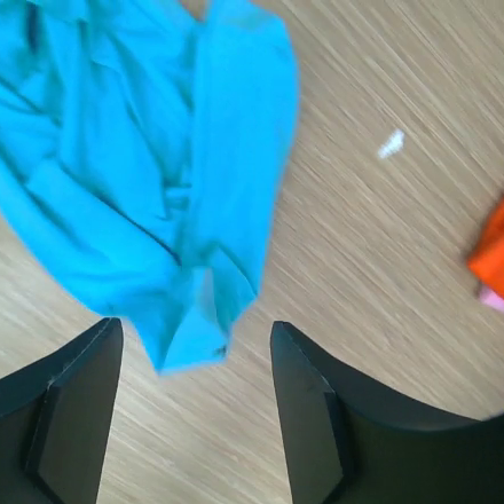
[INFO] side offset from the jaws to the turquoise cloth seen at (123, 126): left 5.5cm
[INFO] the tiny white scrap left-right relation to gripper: right
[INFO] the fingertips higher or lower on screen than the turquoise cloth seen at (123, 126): lower
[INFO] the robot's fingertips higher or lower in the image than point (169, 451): higher
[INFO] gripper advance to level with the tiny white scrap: 25.1cm
